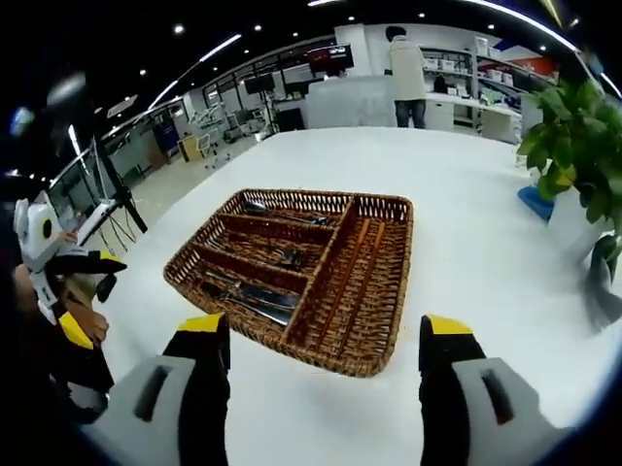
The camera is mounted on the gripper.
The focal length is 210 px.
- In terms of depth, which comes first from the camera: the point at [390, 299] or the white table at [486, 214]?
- The point at [390, 299].
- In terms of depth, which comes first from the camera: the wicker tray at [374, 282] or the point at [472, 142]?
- The wicker tray at [374, 282].
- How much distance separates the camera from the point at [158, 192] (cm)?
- 302.8 centimeters.
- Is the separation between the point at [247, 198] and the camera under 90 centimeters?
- Yes.
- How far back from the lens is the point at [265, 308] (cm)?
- 24.8 centimeters.
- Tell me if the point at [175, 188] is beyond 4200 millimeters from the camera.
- No.
